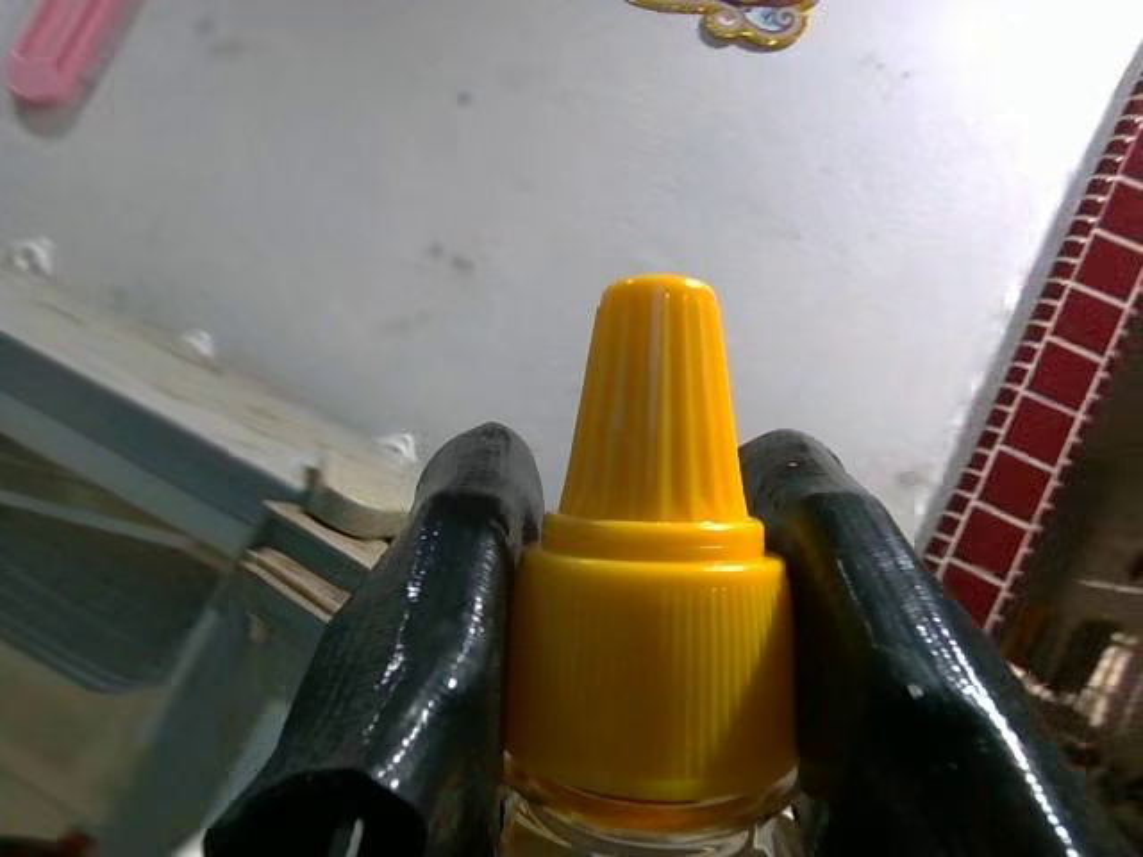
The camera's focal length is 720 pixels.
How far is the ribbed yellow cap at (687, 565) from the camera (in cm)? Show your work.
True span ≈ 2.5 cm
Endpoints: (522, 564), (783, 566)
Apparent span = sqrt((783 - 522)^2 + (566 - 564)^2) = 261 px
Distance = focal length * true span / apparent span = 720 * 2.5 / 261 = 6.9 cm
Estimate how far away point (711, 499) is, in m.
0.07
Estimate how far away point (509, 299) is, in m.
0.81
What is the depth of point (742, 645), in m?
0.07
